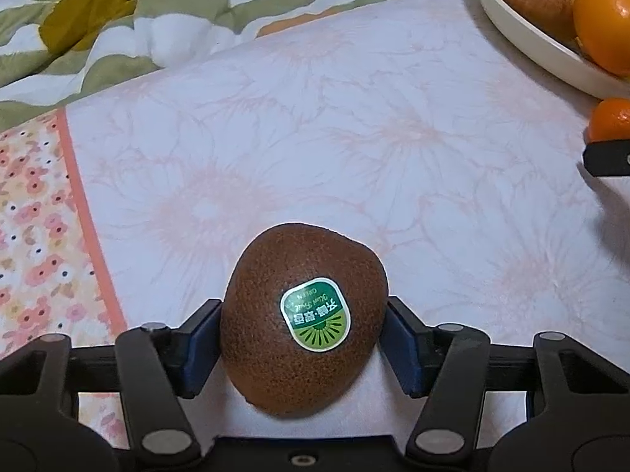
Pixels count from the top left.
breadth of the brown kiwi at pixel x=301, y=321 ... 4.7 centimeters
